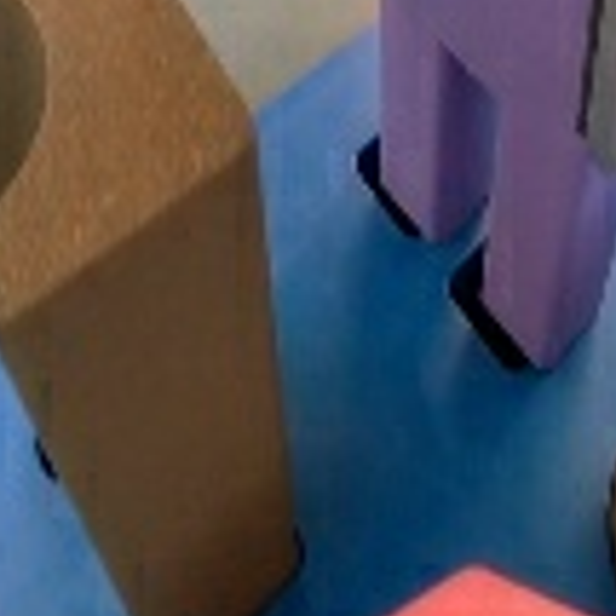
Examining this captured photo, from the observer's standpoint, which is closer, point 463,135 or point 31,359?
point 31,359

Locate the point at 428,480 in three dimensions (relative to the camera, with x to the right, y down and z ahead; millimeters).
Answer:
(24, 26, 182)

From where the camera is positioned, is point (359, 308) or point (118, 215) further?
point (359, 308)

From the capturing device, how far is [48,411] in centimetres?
9.8

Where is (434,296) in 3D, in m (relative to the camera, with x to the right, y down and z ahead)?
(0.028, -0.002, 0.197)

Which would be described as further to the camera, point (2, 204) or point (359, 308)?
point (359, 308)

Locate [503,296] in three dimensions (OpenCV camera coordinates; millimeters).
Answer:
(40, -2, 183)

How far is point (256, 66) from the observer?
288 millimetres

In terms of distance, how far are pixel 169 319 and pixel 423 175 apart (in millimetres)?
99

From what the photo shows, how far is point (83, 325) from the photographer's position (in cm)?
9.2

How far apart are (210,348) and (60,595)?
0.278 ft

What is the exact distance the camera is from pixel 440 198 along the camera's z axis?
19.2cm

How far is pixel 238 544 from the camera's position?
0.488 feet

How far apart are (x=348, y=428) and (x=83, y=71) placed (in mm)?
104

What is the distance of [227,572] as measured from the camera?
15.3 cm

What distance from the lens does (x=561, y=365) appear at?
189mm

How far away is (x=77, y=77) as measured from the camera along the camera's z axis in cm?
9.4

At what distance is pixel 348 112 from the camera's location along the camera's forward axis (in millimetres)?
217

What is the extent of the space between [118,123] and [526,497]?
0.12 metres

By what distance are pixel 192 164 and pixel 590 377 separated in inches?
4.84
